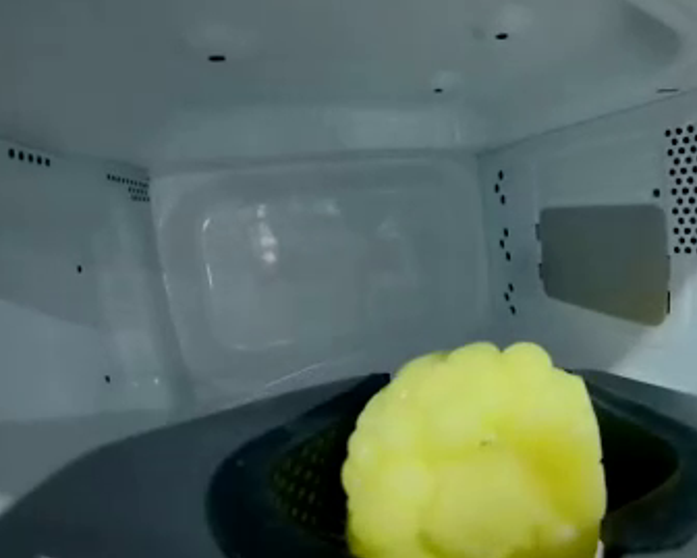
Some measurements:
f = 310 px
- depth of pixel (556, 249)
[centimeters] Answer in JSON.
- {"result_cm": 19.2}
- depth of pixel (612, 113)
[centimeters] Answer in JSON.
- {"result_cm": 11.6}
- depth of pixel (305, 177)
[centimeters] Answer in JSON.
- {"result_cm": 25.2}
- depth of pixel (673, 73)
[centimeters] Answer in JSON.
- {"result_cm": 6.3}
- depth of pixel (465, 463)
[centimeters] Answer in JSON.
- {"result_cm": 7.6}
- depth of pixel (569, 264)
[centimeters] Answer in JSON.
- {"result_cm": 18.2}
